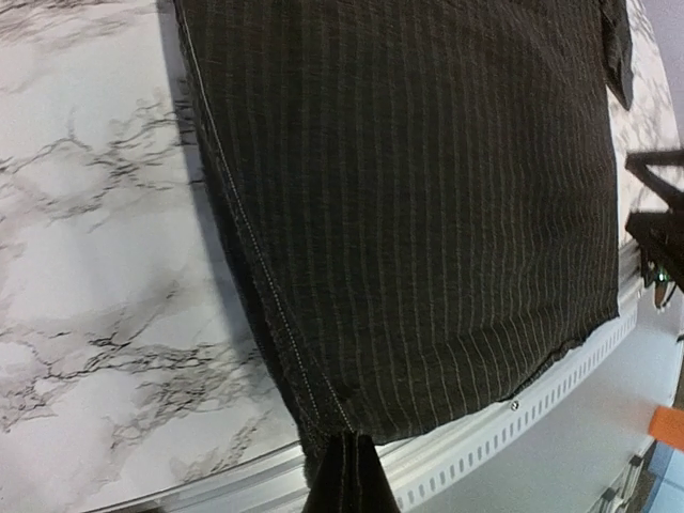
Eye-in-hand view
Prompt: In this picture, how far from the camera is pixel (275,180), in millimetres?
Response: approx. 184 mm

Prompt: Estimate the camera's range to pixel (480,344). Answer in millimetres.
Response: approx. 241 mm

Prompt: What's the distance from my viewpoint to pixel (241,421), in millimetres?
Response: approx. 197 mm

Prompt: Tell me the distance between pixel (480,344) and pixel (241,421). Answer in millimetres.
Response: approx. 169 mm

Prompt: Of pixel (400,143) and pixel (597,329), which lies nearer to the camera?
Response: pixel (400,143)

